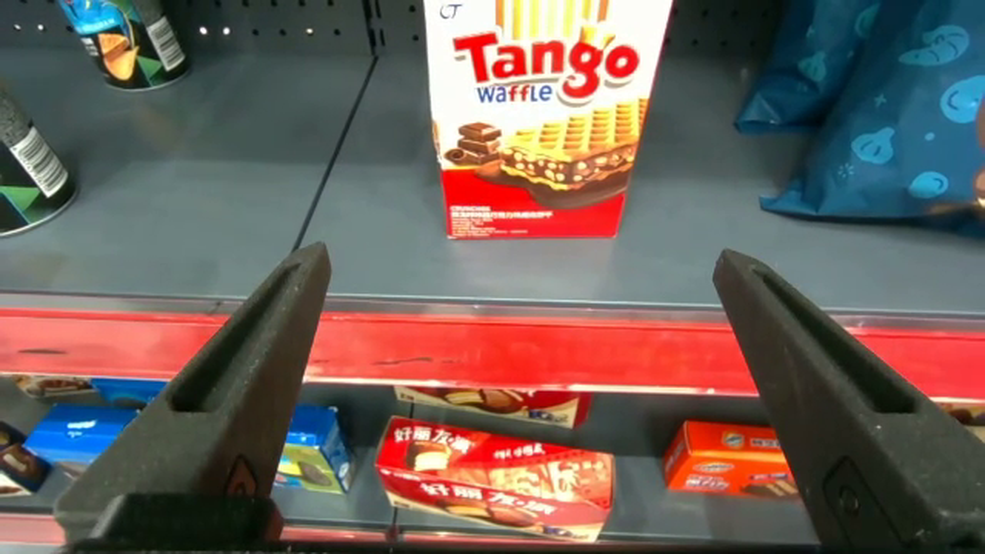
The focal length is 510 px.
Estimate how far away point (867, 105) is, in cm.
25.7
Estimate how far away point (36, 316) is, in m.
0.26
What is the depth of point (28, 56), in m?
0.43
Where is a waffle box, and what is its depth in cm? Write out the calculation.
Position in the image: (537, 114)
Edge pixels: (431, 120), (644, 120)
Size in pixels = 644 - 431 = 213 px
Physical size ≈ 9.9 cm
Distance = focal length * physical size / size in pixels = 510 * 9.9 / 213 = 23.7 cm
